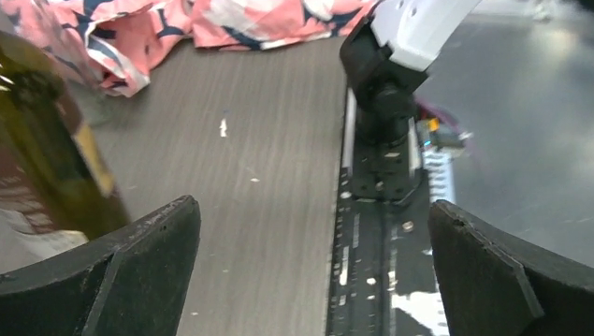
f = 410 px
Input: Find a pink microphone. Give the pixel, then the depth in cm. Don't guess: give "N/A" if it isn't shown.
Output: N/A
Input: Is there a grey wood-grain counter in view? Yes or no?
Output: yes
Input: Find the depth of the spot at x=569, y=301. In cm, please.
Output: approx. 6.3 cm
